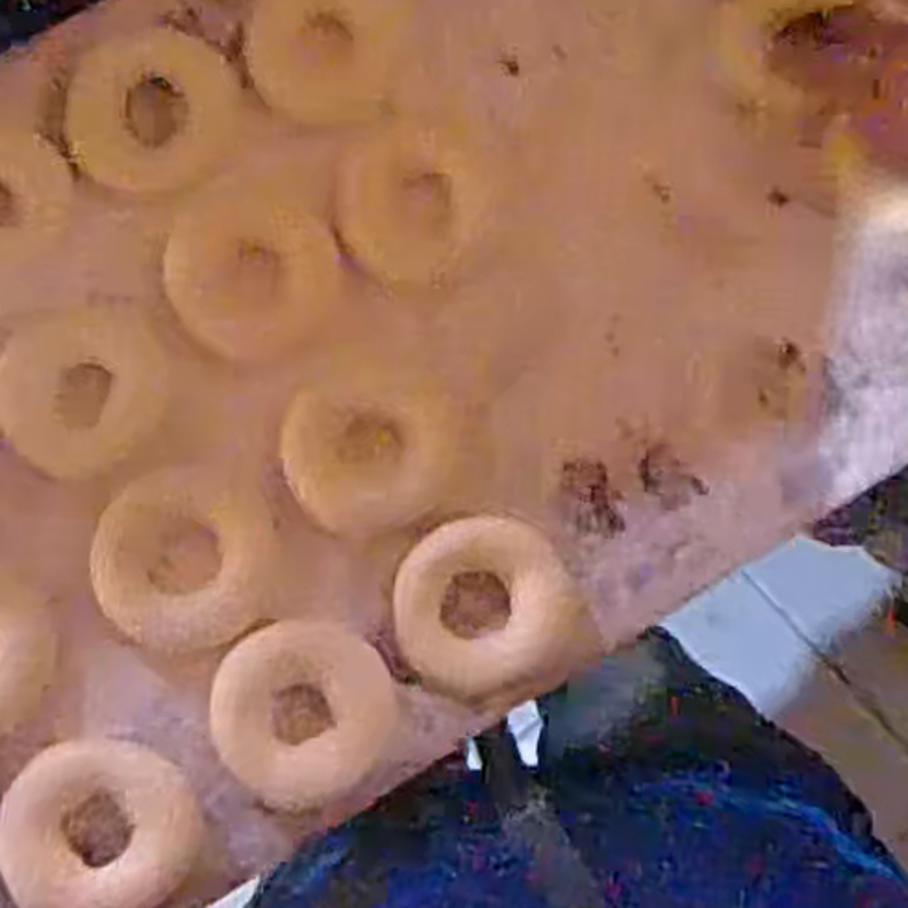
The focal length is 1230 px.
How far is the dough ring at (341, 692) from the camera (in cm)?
61.0
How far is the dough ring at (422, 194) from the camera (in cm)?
64.8
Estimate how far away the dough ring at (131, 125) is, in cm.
63.9
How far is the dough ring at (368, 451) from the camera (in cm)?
62.6
